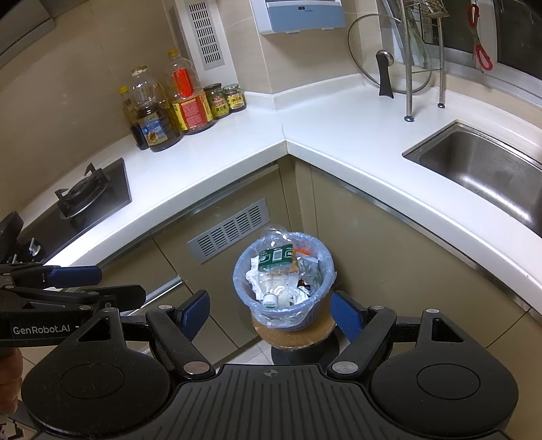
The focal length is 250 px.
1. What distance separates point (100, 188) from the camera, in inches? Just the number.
24.3
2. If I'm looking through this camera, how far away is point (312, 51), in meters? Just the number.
0.686
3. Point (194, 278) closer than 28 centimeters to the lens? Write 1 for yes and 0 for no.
0
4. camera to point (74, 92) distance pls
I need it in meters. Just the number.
0.619
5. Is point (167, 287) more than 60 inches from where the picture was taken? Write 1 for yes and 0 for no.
0
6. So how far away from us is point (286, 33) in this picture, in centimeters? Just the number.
54.8
